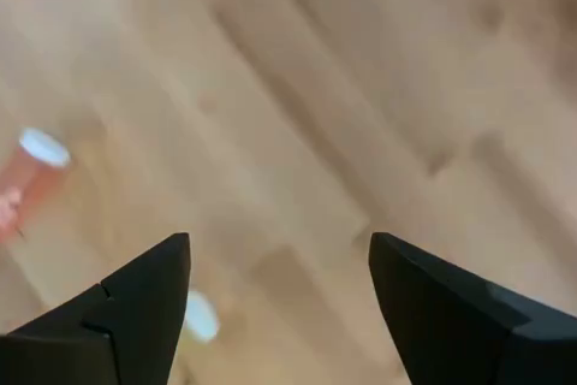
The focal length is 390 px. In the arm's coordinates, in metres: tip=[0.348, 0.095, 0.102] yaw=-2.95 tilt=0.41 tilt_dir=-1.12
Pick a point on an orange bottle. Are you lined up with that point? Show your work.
Orange bottle: at (29, 177)
Going straight down, the gripper lands at: (292, 227)
Gap right in the picture ≈ -0.145 m
Gap up in the picture ≈ 0.027 m
Picture right, in the arm's axes = (cos(yaw), sin(yaw)) = (cos(-2.95), sin(-2.95)) = (-0.982, -0.190)
Picture up, in the arm's axes = (-sin(yaw), cos(yaw)) = (0.190, -0.982)
Move = gap right × picture right + gap up × picture up = -0.145 × (-0.982, -0.190) + 0.027 × (0.190, -0.982) = (0.148, 0.001) m
Goal = tip + move = (0.348, 0.095) + (0.148, 0.001) = (0.496, 0.096) m
Distance to move = √(0.148² + 0.001²) = 0.148 m
Lined up (within 0.02 m)? 0.148 ≥ 0.02, so no
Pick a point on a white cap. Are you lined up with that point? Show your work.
White cap: at (40, 143)
Going straight down, the gripper lands at: (292, 227)
Gap right in the picture ≈ -0.133 m
Gap up in the picture ≈ 0.044 m
Picture right, in the arm's axes = (cos(yaw), sin(yaw)) = (cos(-2.95), sin(-2.95)) = (-0.982, -0.190)
Picture up, in the arm's axes = (-sin(yaw), cos(yaw)) = (0.190, -0.982)
Move = gap right × picture right + gap up × picture up = -0.133 × (-0.982, -0.190) + 0.044 × (0.190, -0.982) = (0.139, -0.018) m
Goal = tip + move = (0.348, 0.095) + (0.139, -0.018) = (0.487, 0.077) m
Distance to move = √(0.139² + (-0.018)²) = 0.140 m
Lined up (within 0.02 m)? 0.140 ≥ 0.02, so no
